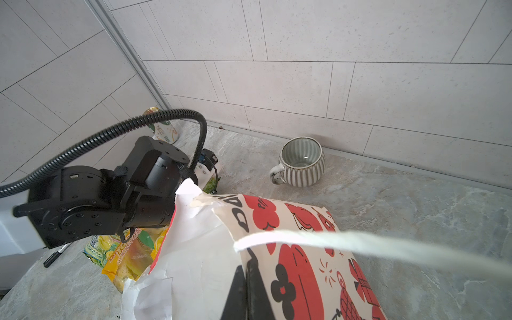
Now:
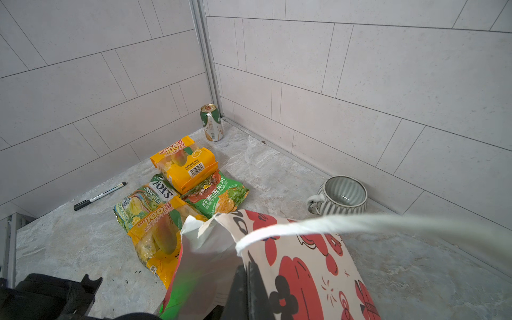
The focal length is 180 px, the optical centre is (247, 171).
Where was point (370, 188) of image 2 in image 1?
[328, 140]
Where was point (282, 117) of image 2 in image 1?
[229, 97]
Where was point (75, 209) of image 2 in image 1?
[46, 266]
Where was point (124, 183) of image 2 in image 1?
hidden
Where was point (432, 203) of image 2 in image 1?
[383, 135]
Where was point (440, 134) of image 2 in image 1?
[370, 66]
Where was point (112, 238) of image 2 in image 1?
[92, 280]
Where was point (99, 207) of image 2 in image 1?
[70, 255]
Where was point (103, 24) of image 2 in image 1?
out of view
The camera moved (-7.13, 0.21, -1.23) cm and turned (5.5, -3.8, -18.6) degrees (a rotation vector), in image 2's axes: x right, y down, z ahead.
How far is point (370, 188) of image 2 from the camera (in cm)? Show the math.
In image 1: (328, 140)
Lens distortion: small
Corrected for the turn = (328, 140) rotated by (-5.5, 3.8, 18.6) degrees = (345, 187)
Disparity in x = 345 - 370 = -25 px
Pixels from centre = 345 - 247 = 98 px
Depth = (focal length * move right - pixels from centre * move ahead) / disparity = (180 * (-7.13) - 98 * (-1.23)) / (-25) = (-1283.4 - (-120.54)) / (-25) = -1162.86 / (-25) = 46.5 cm
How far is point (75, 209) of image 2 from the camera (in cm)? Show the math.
In image 1: (46, 266)
Lens distortion: small, but non-square pixels can throw off triangulation
Estimated depth ~ 51.4 cm
